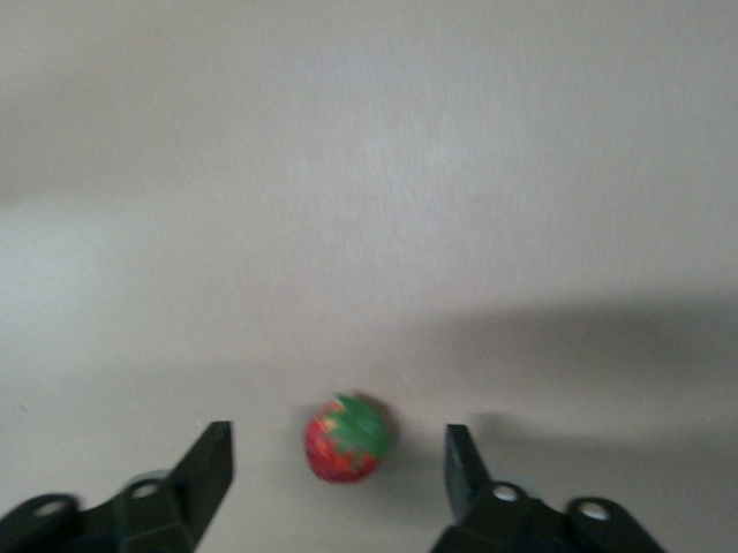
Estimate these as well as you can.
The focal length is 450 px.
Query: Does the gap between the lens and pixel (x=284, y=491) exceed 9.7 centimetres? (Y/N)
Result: Y.
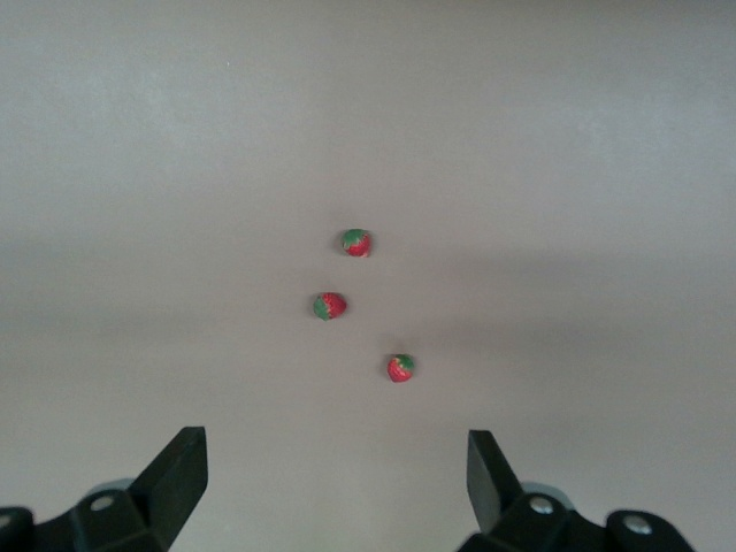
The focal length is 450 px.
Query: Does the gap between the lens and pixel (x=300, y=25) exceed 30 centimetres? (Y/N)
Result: Y.
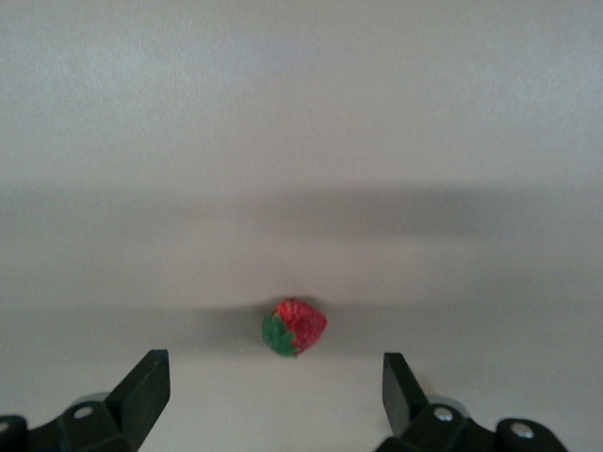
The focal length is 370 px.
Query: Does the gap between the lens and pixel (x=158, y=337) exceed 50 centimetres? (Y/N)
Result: N.
